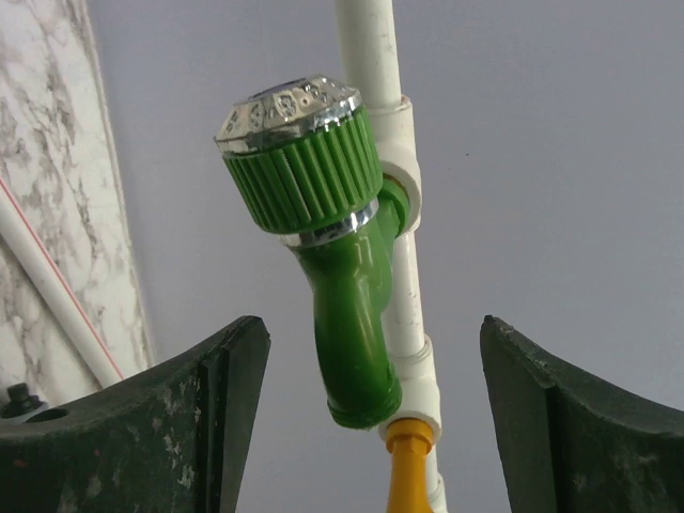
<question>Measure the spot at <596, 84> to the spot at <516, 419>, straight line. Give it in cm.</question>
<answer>Just about 62.3 cm.</answer>
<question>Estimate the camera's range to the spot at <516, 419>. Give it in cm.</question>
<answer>It's roughly 10.0 cm from the lens.</answer>
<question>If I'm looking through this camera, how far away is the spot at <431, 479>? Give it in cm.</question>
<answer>Roughly 33.2 cm from the viewpoint.</answer>
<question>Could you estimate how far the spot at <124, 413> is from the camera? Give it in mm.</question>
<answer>I'd estimate 73 mm.</answer>
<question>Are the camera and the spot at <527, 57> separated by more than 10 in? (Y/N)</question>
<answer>Y</answer>
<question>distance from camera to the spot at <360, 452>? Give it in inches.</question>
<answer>Approximately 27.9 in.</answer>
